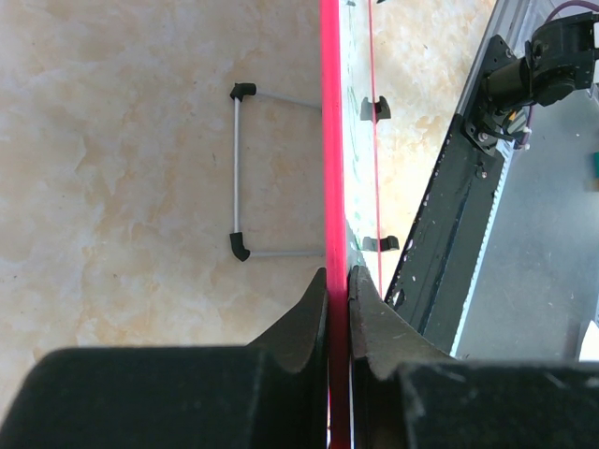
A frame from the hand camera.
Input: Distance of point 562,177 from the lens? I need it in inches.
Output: 26.2
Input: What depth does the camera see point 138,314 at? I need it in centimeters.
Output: 31.3
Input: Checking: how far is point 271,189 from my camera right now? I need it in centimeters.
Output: 37.9
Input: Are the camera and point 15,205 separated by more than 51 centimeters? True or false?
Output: false
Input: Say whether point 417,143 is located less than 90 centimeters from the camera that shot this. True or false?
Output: true
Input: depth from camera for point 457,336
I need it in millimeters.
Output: 484
